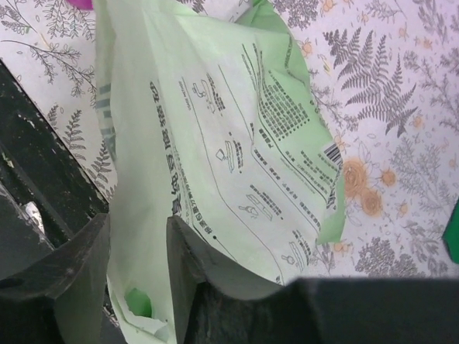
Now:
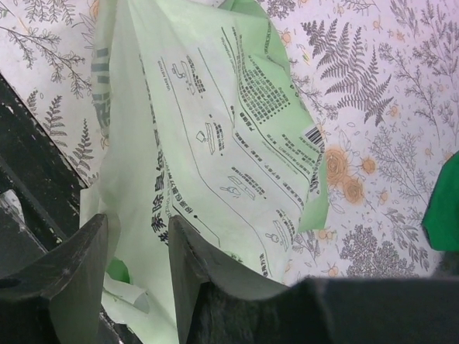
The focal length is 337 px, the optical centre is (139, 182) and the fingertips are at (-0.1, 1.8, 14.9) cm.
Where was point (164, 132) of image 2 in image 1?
[184, 151]
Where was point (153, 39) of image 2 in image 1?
[173, 59]
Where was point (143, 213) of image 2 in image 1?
[161, 237]
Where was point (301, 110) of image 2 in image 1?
[321, 126]
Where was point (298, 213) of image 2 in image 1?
[314, 234]
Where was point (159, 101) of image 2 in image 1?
[179, 120]
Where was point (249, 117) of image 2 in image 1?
[268, 133]
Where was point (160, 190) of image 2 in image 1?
[177, 212]
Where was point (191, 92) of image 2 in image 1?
[211, 111]
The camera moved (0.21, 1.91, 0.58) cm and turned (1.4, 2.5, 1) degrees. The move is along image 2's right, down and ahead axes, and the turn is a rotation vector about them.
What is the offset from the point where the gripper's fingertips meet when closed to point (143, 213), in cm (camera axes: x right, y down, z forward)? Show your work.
In image 1: (161, 237)
Lens distortion: small
Without the rotation = (161, 237) rotated by (-1.4, -2.5, -1) degrees = (147, 245)
Parallax in y = 245 - 213 = 32 px
Pixels from centre = 245 - 182 = 63 px
Depth = (focal length * move down - pixels from centre * move ahead) / parallax = (337 * 1.91 - 63 * 0.58) / 32 = (643.67 - 36.54) / 32 = 607.13 / 32 = 19.0 cm
Right of the camera = (x - centre x) * depth / focal length = (143 - 139) * 19.0 / 337 = 0.2 cm
Down from the camera = (y - centre y) * depth / focal length = (213 - 182) * 19.0 / 337 = 1.7 cm
From the fingertips = (right, down, depth) - fingertips = (0.2, 1.7, 19.0) - (-0.1, 1.8, 14.9) = (0.3, -0.1, 4.1) cm
Would the fingertips close on that exact spot? no
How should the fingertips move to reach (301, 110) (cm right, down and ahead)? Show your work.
In image 1: (321, 126)
Lens distortion: small
Without the rotation = (321, 126) rotated by (-1.4, -2.5, -1) degrees = (301, 133)
Parallax in y = 133 - 110 = 23 px
Pixels from centre = 133 - 182 = -49 px
Depth = (focal length * move down - pixels from centre * move ahead) / parallax = (337 * 1.91 - (-49) * 0.58) / 23 = (643.67 - (-28.42)) / 23 = 672.09 / 23 = 29.2 cm
Right of the camera ≈ 14.2 cm
Down from the camera ≈ -6.3 cm
From the fingertips = (right, down, depth) - fingertips = (14.2, -6.3, 29.2) - (-0.1, 1.8, 14.9) = (14.3, -8.1, 14.3) cm
Would the fingertips close on that exact spot? no
